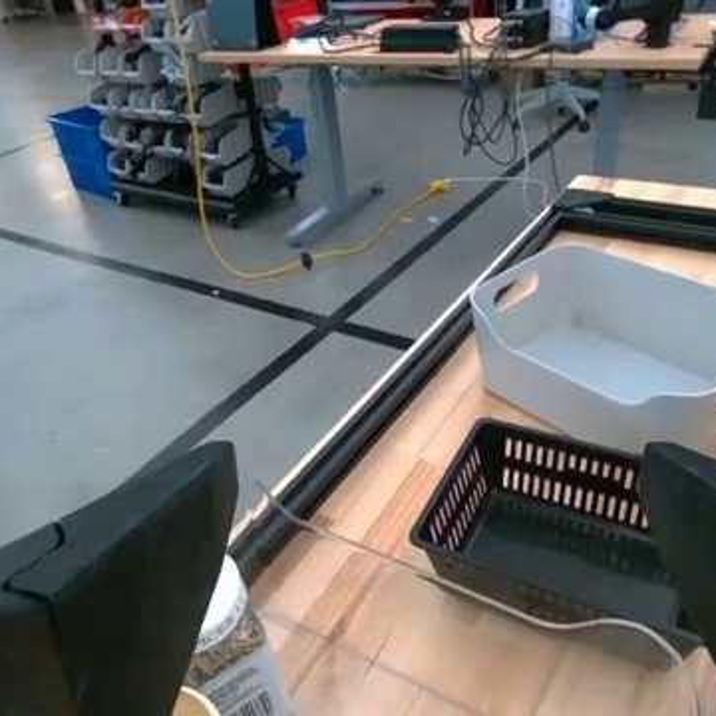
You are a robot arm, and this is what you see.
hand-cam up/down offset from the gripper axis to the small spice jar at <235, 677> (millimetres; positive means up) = -164
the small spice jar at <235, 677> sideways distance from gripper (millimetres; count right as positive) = -75
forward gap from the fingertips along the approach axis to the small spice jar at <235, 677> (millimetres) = 115
